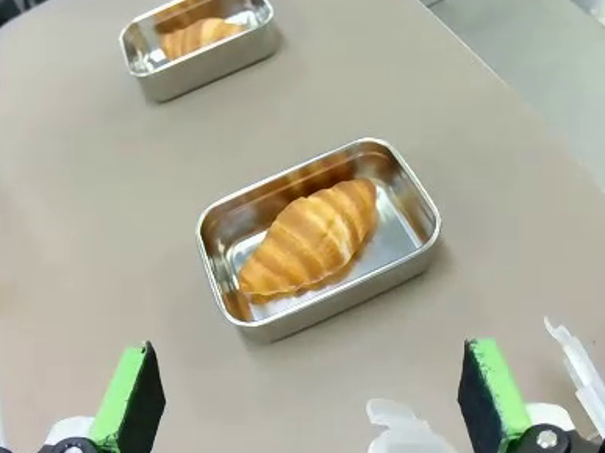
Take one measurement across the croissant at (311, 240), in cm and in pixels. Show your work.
Physical size ≈ 12.4 cm
Opposite edges: (240, 269), (375, 215)
Size in the image = √((375 − 240)² + (269 − 215)²) = 145 px
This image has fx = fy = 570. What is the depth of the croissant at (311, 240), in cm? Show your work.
Depth = focal length × physical size ÷ size in the image = 570 × 12.4 ÷ 145 = 48.7 cm
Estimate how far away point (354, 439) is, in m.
0.388
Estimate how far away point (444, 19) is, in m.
2.004
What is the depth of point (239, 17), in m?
0.734
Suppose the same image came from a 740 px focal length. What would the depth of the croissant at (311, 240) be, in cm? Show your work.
Depth = focal length × physical size ÷ size in the image = 740 × 12.4 ÷ 145 = 63.3 cm
